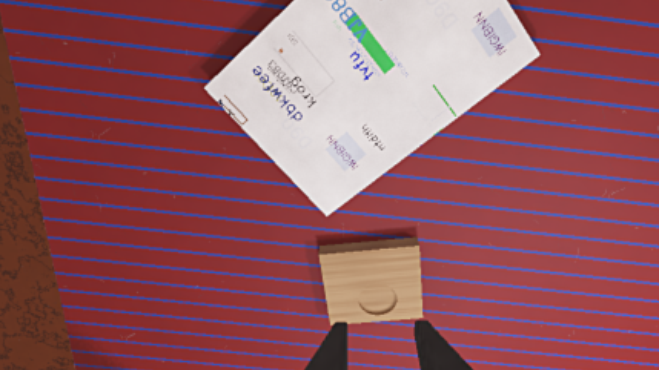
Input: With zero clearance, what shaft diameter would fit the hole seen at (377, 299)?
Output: roughly 0.039 metres
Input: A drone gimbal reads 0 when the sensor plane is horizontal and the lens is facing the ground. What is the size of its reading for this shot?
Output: roughly 23 deg
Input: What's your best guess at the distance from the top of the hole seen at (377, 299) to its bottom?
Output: roughly 0.004 metres
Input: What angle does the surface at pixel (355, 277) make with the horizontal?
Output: roughly 0 deg
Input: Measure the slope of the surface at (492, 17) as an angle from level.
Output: roughly 0 deg
